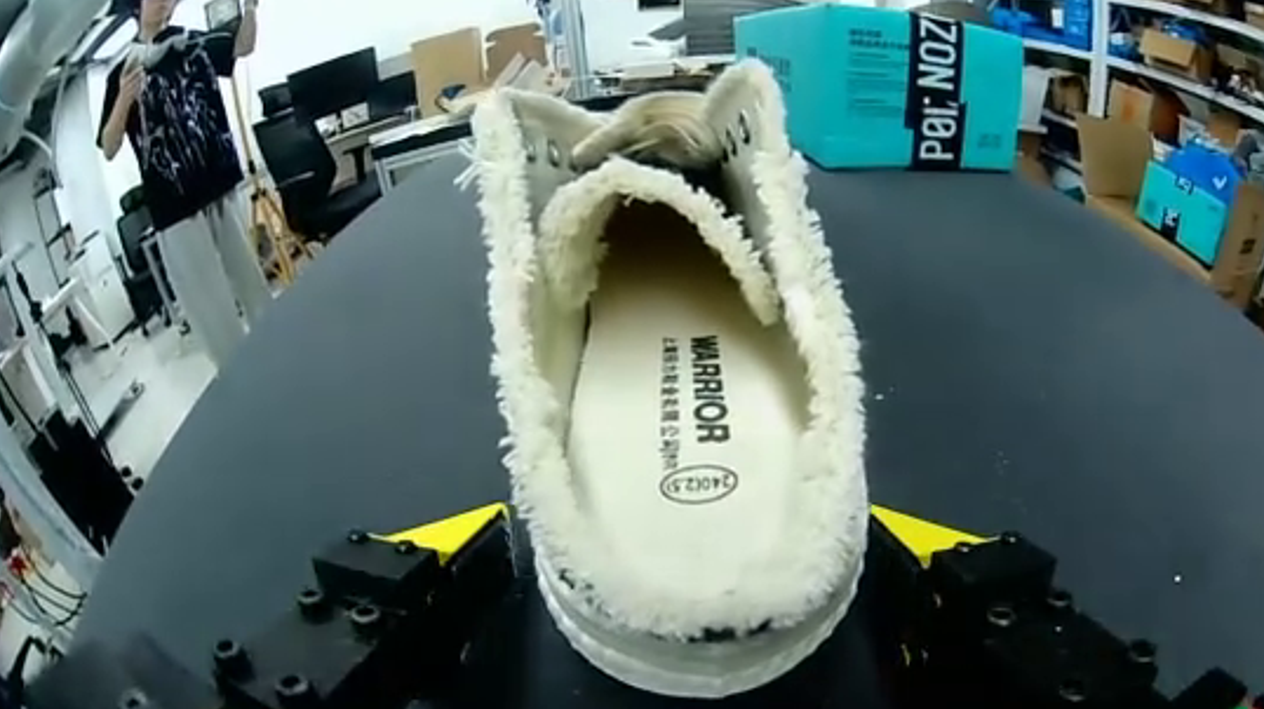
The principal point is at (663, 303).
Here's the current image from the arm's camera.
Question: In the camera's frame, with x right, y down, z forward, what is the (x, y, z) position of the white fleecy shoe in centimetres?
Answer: (0.0, 0.8, 14.8)

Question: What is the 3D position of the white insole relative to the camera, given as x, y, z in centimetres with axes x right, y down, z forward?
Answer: (0.1, 3.2, 11.5)

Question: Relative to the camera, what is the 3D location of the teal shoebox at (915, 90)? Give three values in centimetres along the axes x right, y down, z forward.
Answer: (20.2, -20.2, 35.5)

